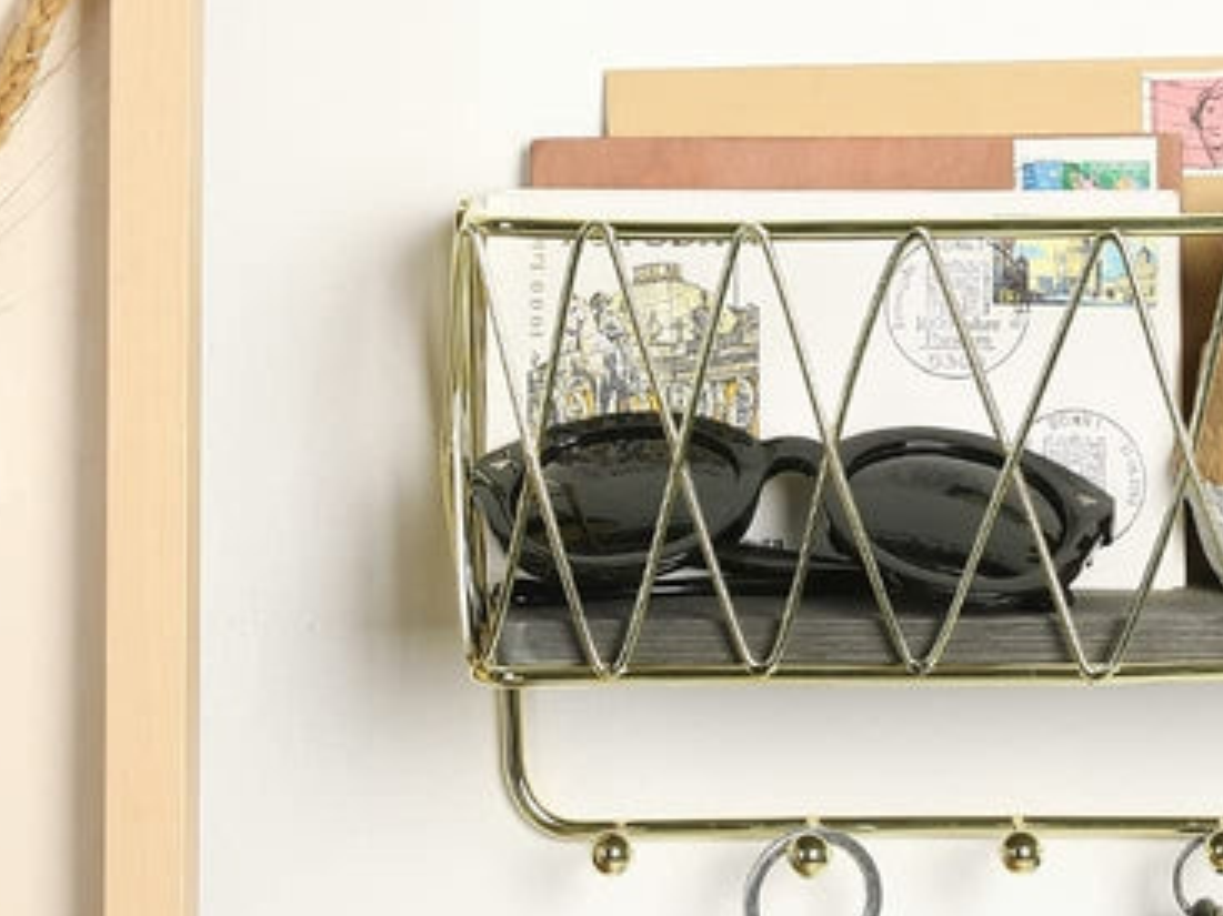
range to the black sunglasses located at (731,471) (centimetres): 96.9
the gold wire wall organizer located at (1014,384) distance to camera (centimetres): 99.7
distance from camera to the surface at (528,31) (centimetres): 104.0
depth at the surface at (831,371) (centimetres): 100.0
